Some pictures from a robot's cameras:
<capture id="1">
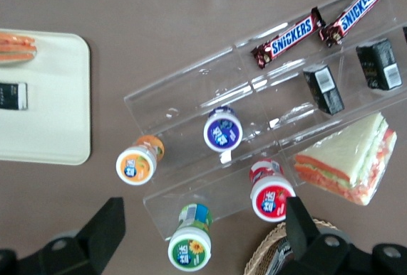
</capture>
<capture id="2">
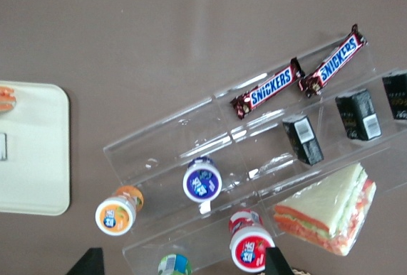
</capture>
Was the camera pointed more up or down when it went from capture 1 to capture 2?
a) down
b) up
b)
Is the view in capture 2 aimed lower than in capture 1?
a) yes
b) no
b)
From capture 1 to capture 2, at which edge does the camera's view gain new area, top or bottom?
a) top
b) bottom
a)
